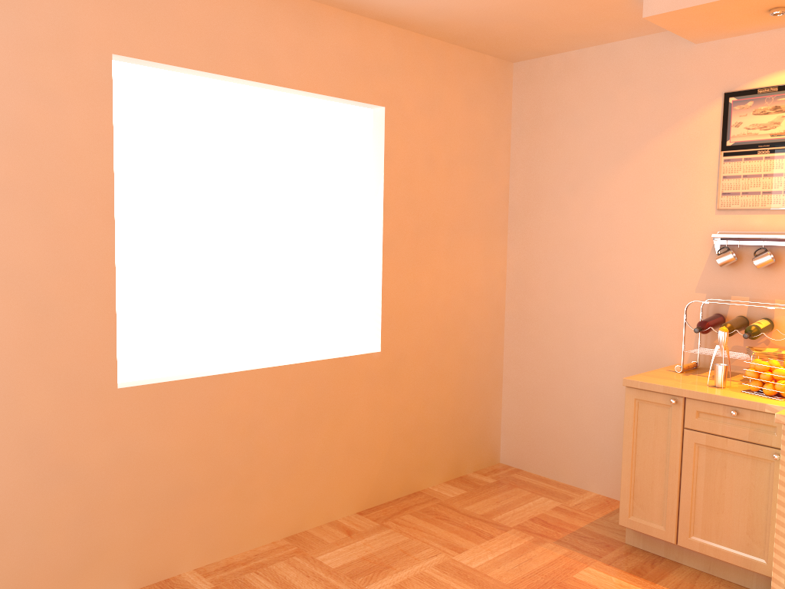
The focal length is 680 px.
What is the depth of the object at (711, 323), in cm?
348.2
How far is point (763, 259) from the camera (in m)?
3.340
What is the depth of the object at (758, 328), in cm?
331.5
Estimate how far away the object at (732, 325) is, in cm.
339.8
